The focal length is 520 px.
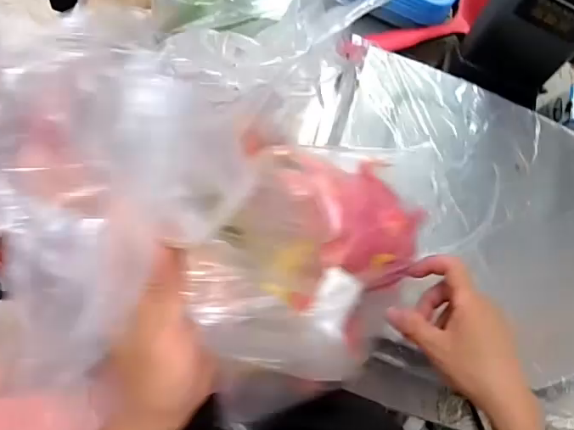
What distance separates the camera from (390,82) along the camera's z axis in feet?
1.73

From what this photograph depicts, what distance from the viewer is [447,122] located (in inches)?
20.51

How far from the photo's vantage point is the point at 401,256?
0.39m

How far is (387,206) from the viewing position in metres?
0.39

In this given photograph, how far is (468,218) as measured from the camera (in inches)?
19.31

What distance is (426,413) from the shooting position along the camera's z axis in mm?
588

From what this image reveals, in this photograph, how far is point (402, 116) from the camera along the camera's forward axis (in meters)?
0.52
